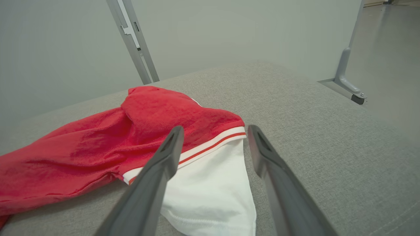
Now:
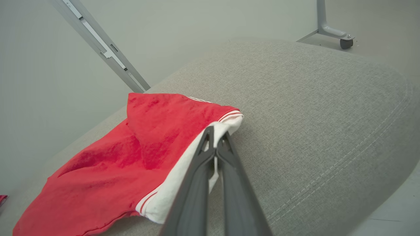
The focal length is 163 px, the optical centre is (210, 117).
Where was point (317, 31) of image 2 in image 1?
[333, 79]
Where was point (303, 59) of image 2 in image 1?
[338, 109]
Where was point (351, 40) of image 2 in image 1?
[362, 99]
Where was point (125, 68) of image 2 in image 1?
[138, 48]
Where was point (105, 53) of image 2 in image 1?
[125, 29]
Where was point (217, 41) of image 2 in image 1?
[239, 56]
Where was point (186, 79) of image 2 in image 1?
[206, 86]
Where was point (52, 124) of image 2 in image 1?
[42, 81]
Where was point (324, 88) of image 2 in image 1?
[360, 151]
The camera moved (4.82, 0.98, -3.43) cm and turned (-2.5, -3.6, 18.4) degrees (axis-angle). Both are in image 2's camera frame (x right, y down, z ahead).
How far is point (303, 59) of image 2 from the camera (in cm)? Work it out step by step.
Match in image 1: (338, 109)
Lens distortion: small
With the camera's turn undone = (338, 109) rotated by (2.5, 3.6, -18.4) degrees = (346, 57)
Disparity in x = 346 - 303 = 43 px
Pixels from centre = 346 - 210 = 136 px
Depth = (focal length * move right - pixels from centre * move ahead) / disparity = (163 * 4.82 - 136 * (-3.43)) / 43 = (785.66 - (-466.48)) / 43 = 1252.14 / 43 = 29.1 cm
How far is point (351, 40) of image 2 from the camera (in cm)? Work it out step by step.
Match in image 1: (362, 99)
Lens distortion: too large to triangulate
Depth by eye: about 77.3 cm
